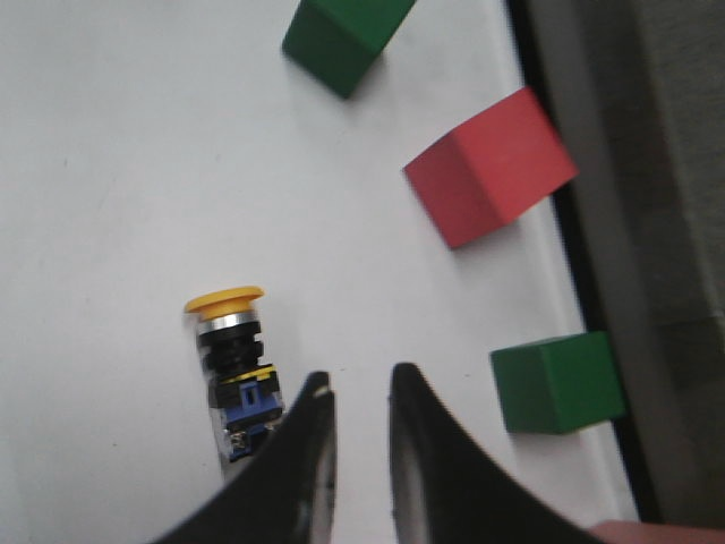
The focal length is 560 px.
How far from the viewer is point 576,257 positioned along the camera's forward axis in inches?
14.99

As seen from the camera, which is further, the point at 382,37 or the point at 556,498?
the point at 556,498

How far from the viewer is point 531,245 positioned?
372 millimetres

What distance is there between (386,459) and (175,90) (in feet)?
0.762

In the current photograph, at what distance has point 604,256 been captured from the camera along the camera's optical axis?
35.5cm

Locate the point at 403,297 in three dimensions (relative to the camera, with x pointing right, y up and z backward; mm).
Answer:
(27, -23, -333)

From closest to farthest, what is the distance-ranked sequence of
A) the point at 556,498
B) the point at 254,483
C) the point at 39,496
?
the point at 254,483 → the point at 39,496 → the point at 556,498

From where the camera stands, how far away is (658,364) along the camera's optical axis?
32.8 centimetres

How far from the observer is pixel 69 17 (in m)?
0.287

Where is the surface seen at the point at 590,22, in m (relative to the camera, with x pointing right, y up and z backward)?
(0.142, 0.145, -0.344)

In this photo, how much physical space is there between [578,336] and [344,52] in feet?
0.662

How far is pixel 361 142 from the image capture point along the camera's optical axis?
0.342 meters

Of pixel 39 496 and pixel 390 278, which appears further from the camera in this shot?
pixel 390 278

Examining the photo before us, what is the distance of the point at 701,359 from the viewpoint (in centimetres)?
30.1

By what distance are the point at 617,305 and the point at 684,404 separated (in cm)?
6.7

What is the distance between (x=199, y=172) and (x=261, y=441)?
0.472 feet

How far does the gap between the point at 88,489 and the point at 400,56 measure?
298 mm

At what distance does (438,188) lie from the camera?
0.327 m

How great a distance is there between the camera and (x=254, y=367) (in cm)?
26.2

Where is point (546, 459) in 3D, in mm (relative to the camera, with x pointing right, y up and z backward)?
(116, -124, -347)

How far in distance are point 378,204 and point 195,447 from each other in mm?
168

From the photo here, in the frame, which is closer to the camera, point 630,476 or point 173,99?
point 173,99

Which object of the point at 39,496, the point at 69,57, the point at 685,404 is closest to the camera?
the point at 39,496
